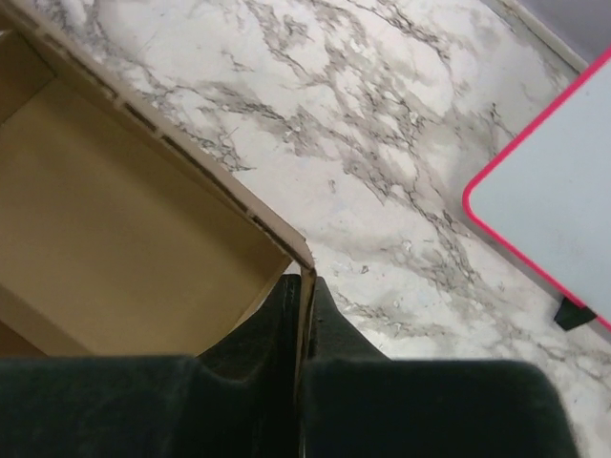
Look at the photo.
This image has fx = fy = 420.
What's the distance to the whiteboard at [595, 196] from the camera position, in inches?
Around 12.3 inches.
How much left-right adjustment before the fingers are lined up with the whiteboard, in inches?
It's 8.5 inches right.
Ignoring left-right and up-down, how far ahead of the fingers along the approach axis is the cardboard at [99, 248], in inches?
4.9 inches ahead.
Which way should the end effector shift to line up with the cardboard, left or right?
Left!
